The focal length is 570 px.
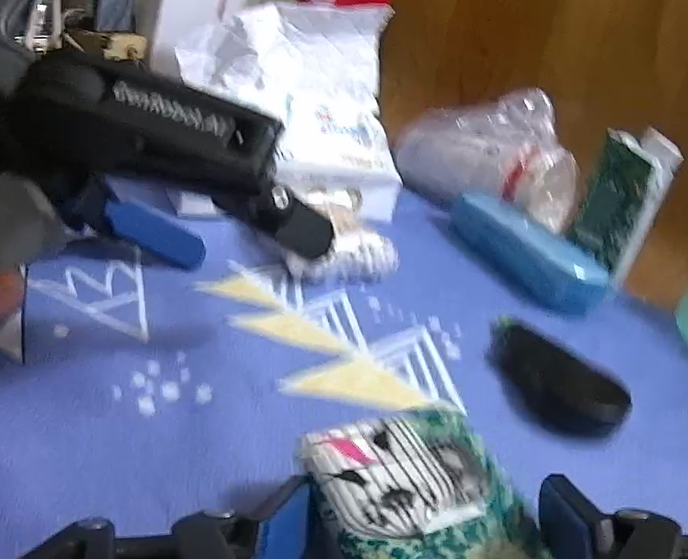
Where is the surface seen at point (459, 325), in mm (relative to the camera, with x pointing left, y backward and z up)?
(-61, -301, -24)

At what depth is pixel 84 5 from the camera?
2.500ft

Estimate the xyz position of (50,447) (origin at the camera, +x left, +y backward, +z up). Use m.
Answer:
(0.098, -0.169, -0.051)

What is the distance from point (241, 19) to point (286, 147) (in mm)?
87

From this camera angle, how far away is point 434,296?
32.7 cm

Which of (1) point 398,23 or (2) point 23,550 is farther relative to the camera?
(1) point 398,23

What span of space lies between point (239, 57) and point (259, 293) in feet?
0.532

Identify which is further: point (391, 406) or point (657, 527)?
point (391, 406)

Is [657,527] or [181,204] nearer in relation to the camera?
[657,527]

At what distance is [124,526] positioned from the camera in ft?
0.489

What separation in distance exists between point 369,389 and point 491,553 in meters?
0.122

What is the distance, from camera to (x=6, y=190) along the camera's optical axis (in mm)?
166

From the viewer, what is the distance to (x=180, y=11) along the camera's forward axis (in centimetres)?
76.6

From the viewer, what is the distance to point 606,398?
0.230 meters

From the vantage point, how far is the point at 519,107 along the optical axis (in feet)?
1.667

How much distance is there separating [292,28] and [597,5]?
0.313 metres

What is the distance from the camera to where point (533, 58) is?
1.775 ft

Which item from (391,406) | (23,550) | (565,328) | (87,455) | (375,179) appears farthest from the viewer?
(375,179)

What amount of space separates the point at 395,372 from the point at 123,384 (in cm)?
11.4

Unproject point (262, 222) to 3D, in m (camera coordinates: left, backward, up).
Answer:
(0.027, -0.191, 0.019)

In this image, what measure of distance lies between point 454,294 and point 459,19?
39.5 centimetres

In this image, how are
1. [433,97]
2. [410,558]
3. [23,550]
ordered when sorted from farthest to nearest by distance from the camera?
[433,97]
[23,550]
[410,558]

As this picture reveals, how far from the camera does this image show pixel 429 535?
0.113m
